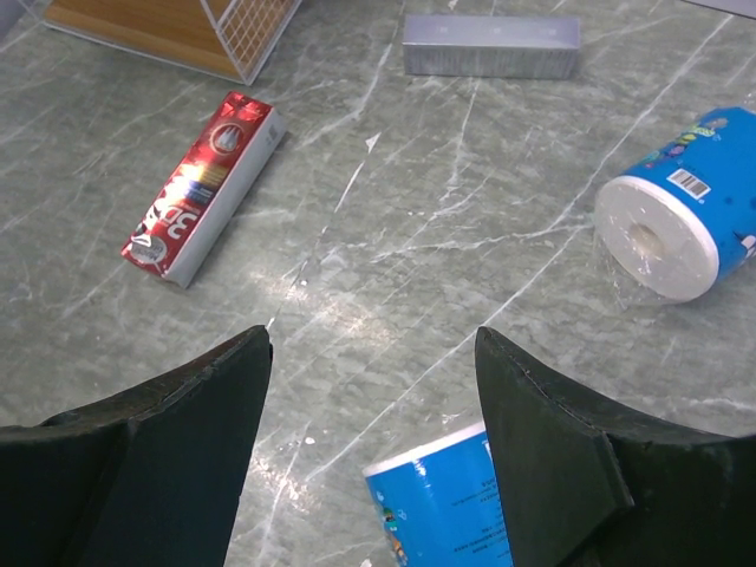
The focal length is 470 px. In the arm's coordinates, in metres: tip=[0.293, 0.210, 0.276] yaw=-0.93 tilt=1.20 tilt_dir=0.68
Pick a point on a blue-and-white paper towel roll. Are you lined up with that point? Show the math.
Blue-and-white paper towel roll: at (434, 493)
Where the gripper would land if it went straight down: (420, 399)
Offset right in the image ≈ 0.014 m
Offset up in the image ≈ -0.064 m
Image right, in the arm's axes = (cos(yaw), sin(yaw)) = (cos(-0.93), sin(-0.93)) = (0.598, -0.802)
Image up, in the arm's axes = (-sin(yaw), cos(yaw)) = (0.802, 0.598)
Move = offset right · image right + offset up · image up = 0.014 · (0.598, -0.802) + (-0.064) · (0.802, 0.598) = (-0.043, -0.050) m
New position = tip + move = (0.293, 0.210) + (-0.043, -0.050) = (0.250, 0.160) m
Length of the move = √((-0.043)² + (-0.050)²) = 0.066 m
Lined up (within 0.02 m)? 0.066 ≥ 0.02, so no
